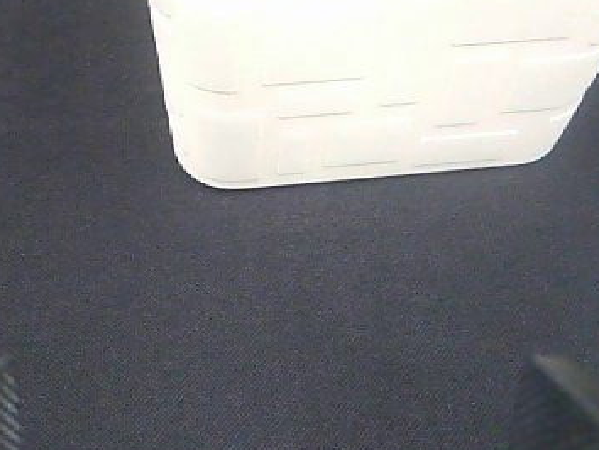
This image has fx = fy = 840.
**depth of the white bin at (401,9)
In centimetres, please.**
34.6 cm

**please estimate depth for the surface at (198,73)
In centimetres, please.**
37.1 cm

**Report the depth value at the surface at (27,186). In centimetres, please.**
43.8 cm

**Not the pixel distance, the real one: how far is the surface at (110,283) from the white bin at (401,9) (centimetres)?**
18.7 cm

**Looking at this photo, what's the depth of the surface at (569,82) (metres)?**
0.405 m

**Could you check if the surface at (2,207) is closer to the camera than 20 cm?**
nope

